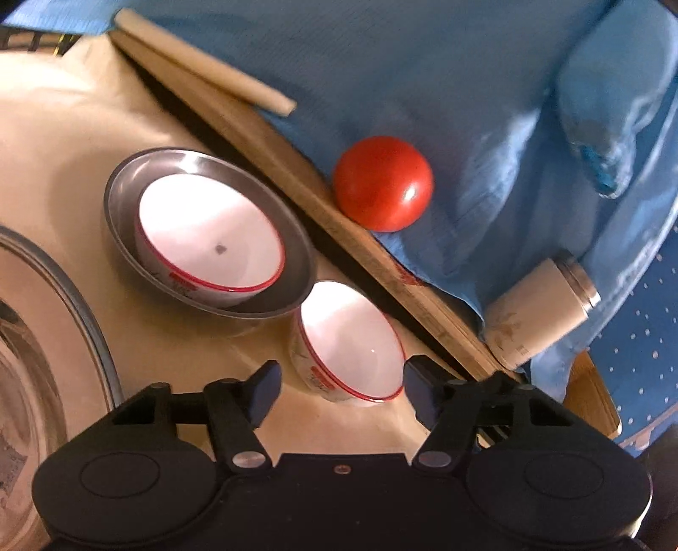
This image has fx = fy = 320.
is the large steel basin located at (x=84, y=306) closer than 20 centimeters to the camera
Yes
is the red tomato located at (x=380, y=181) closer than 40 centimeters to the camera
Yes
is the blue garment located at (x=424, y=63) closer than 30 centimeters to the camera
Yes
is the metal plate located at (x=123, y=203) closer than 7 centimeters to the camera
No
